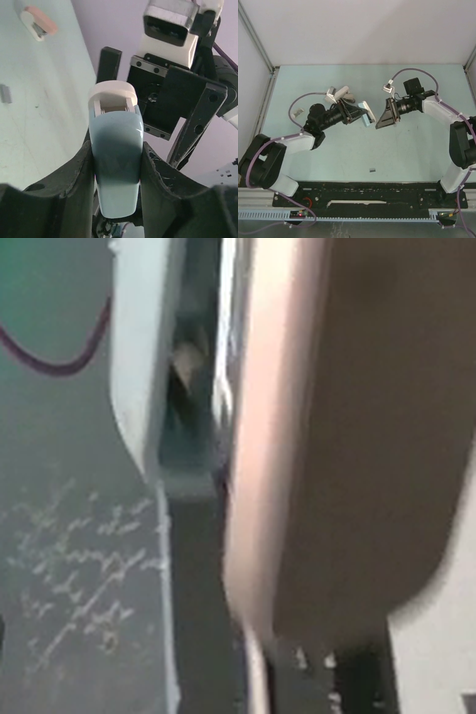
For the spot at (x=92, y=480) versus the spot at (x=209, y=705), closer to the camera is the spot at (x=209, y=705).
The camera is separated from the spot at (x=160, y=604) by 53.7 cm.
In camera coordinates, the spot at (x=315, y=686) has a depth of 42.4 cm.
